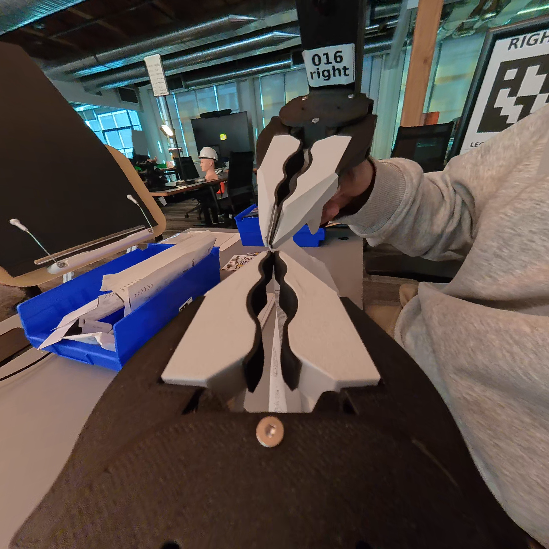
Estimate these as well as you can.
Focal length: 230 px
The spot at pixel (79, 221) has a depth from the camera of 449 mm.
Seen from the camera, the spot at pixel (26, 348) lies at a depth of 434 mm.
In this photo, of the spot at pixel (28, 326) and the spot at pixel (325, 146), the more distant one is the spot at pixel (28, 326).
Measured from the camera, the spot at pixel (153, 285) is 367 mm away.
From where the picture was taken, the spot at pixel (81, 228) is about 448 mm away.
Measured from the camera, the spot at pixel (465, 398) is 209 mm away.
